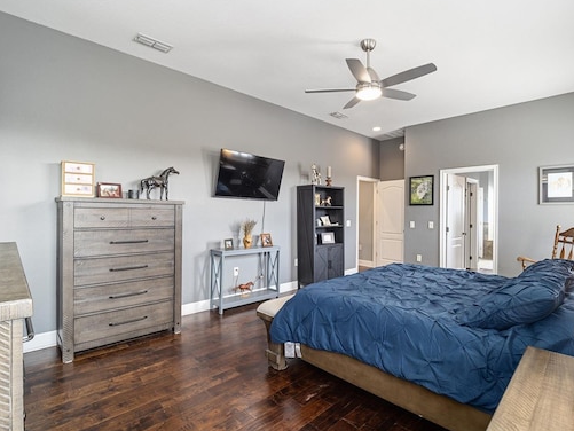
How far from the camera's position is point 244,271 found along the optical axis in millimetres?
4559

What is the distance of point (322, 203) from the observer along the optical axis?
17.7ft

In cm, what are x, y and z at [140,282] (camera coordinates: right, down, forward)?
(-141, 65, 314)

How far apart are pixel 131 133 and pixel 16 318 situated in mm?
3283

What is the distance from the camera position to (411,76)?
2.80 m

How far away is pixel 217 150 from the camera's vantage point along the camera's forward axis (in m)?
4.25

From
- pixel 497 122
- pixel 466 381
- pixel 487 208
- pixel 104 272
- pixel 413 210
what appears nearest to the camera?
pixel 466 381

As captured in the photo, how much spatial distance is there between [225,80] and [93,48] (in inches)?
55.3

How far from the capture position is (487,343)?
1.60 metres

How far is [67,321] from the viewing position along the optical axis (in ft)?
9.05

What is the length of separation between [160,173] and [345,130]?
3734 mm

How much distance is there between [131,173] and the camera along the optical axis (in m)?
3.54

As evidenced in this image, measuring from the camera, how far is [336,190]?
5.65 meters

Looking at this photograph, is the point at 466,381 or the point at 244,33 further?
the point at 244,33

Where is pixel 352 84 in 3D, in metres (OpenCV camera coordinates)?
(0.84, -1.67, 4.03)

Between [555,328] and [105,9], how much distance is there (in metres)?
3.83

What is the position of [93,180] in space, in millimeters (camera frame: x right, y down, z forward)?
(-1876, -340, 3197)

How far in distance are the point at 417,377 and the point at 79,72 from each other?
12.8ft

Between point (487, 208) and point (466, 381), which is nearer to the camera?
point (466, 381)

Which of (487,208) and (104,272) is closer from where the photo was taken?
(104,272)

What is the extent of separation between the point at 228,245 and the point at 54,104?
235 centimetres

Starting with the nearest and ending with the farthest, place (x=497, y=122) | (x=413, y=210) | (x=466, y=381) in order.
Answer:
(x=466, y=381)
(x=497, y=122)
(x=413, y=210)

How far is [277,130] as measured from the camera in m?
4.99
